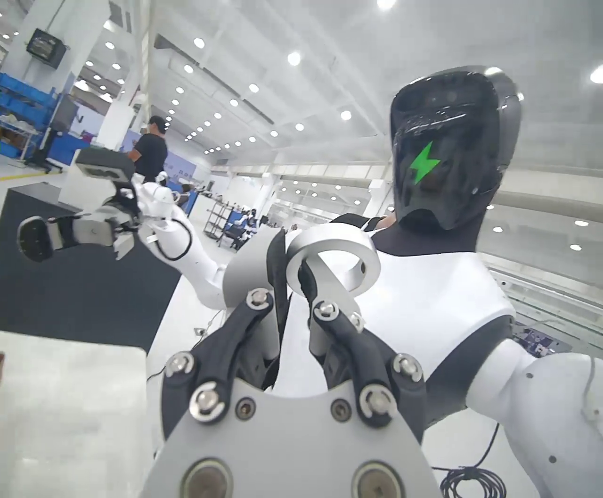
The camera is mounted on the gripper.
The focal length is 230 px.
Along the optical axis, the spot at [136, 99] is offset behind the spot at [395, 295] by 6.17 m.
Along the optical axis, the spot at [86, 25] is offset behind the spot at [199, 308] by 1.04 m.
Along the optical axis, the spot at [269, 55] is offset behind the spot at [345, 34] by 1.05 m.
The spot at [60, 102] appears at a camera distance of 4.00 m.
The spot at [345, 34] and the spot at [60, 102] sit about 5.63 m from each other.
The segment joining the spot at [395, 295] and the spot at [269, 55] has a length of 6.40 m.
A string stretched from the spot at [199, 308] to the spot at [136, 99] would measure 7.50 m.
